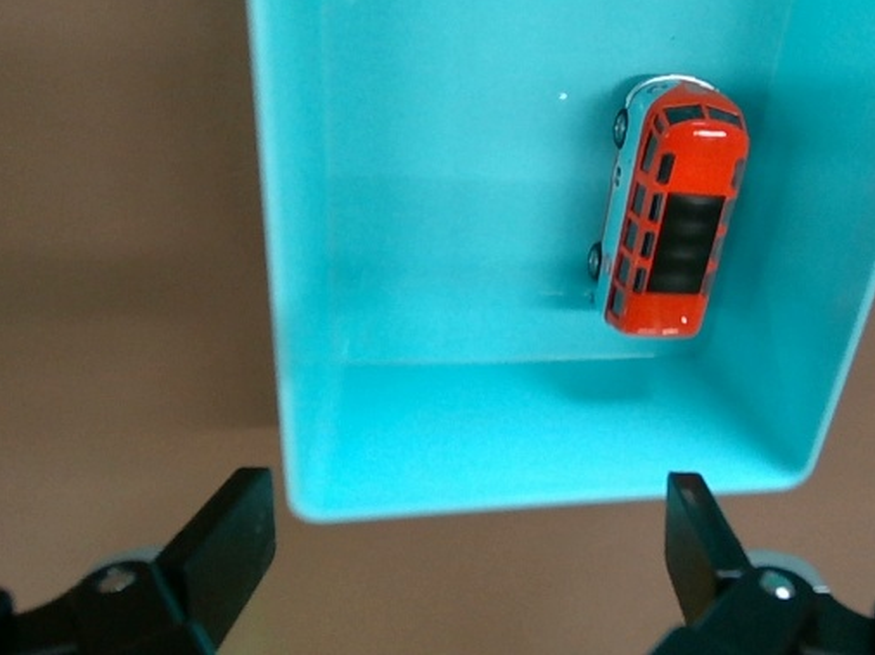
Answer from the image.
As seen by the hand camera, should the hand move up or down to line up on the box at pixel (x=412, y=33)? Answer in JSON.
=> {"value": "up"}
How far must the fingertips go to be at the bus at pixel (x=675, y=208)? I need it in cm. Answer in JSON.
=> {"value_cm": 17.5}
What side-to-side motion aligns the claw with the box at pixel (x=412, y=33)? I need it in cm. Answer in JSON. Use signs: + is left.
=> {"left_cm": 3.5}
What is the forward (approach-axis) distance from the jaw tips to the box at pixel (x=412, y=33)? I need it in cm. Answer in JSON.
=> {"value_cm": 14.8}
